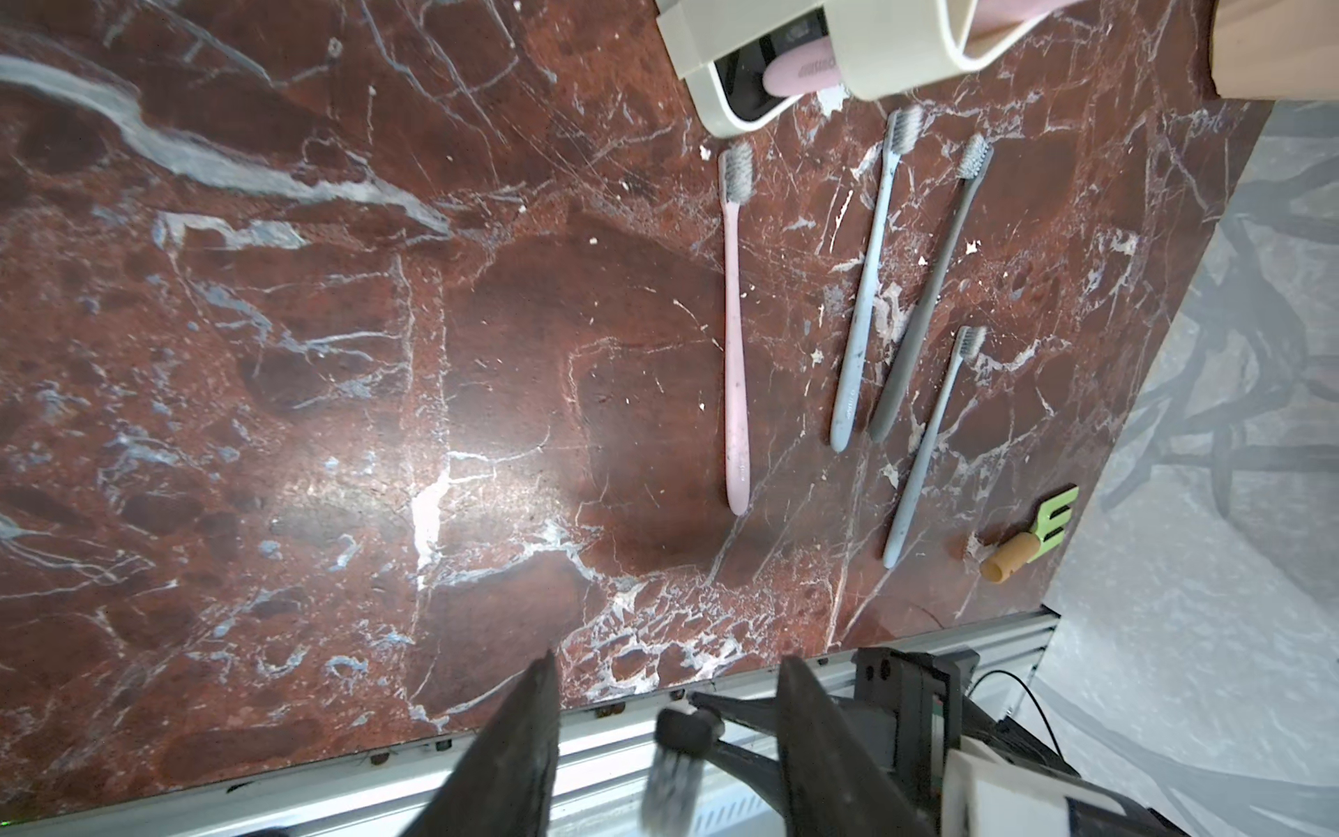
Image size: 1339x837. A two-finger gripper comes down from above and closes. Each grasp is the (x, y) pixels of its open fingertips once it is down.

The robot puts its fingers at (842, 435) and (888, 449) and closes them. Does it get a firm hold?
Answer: No

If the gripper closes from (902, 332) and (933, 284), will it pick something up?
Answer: No

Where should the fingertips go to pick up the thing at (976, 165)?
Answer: [[895, 294], [940, 317]]

